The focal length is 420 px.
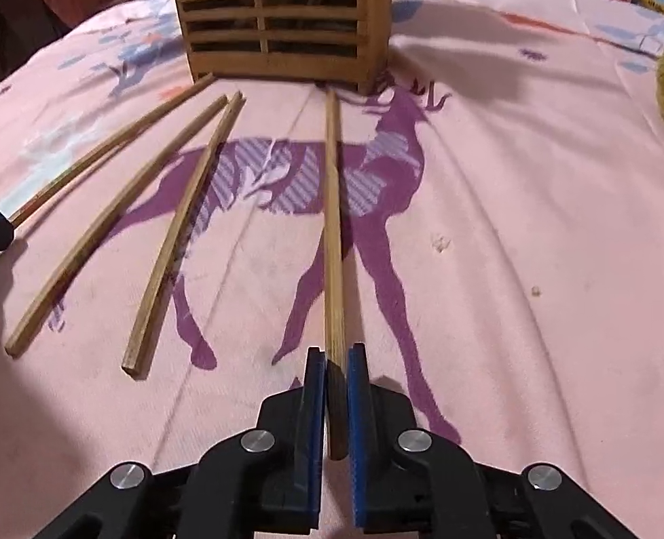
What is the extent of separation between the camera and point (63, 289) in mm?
165

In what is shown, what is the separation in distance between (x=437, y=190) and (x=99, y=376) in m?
0.162

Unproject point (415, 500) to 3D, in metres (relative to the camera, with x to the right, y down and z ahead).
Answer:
(0.016, 0.044, 0.070)

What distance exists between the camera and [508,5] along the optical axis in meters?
0.356

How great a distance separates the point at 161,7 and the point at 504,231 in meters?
0.562

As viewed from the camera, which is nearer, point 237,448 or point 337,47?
point 237,448

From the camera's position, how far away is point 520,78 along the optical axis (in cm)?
25.2

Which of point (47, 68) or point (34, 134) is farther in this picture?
point (47, 68)

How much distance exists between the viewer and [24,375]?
13.7cm

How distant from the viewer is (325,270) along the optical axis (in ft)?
0.520

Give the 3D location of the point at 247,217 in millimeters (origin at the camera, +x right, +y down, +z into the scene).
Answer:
(-38, -23, 183)

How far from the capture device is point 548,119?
0.217 meters

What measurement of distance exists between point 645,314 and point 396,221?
0.113m

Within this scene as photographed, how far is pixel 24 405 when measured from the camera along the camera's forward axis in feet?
0.422

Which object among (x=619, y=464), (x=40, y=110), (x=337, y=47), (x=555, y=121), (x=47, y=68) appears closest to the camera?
(x=619, y=464)

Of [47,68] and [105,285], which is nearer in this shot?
[105,285]

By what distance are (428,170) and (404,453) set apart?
0.146 metres

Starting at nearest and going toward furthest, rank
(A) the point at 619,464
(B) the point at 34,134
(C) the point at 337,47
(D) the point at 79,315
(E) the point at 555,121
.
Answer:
(A) the point at 619,464 < (D) the point at 79,315 < (E) the point at 555,121 < (C) the point at 337,47 < (B) the point at 34,134

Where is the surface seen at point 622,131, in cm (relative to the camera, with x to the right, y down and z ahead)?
(18.6, -8.6, 20.8)

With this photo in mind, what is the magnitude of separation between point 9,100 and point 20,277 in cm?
33.8

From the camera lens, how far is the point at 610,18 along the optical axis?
1.115 feet

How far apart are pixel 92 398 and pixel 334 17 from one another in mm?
238

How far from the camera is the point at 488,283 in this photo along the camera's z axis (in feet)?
0.488
